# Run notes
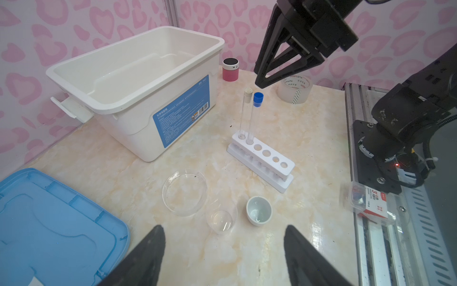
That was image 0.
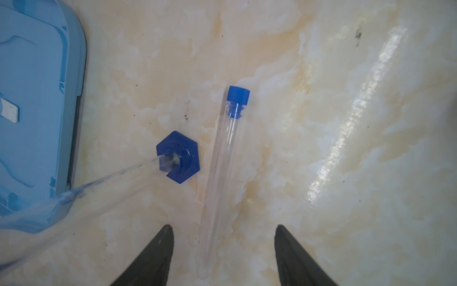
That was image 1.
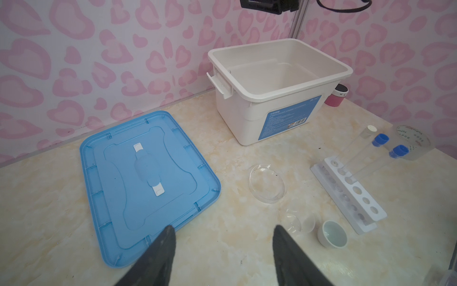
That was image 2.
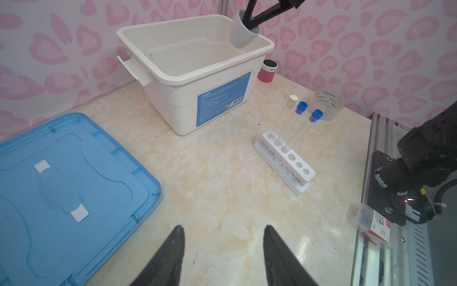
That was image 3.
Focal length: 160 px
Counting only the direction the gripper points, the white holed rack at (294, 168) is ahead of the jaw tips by 22 cm.
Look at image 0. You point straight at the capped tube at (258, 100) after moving 6 cm to the right and 3 cm up.
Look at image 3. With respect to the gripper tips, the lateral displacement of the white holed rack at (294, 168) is 16 cm to the right.
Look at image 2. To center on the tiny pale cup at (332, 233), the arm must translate right.
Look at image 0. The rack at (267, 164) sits 24 cm from the gripper's fingertips.
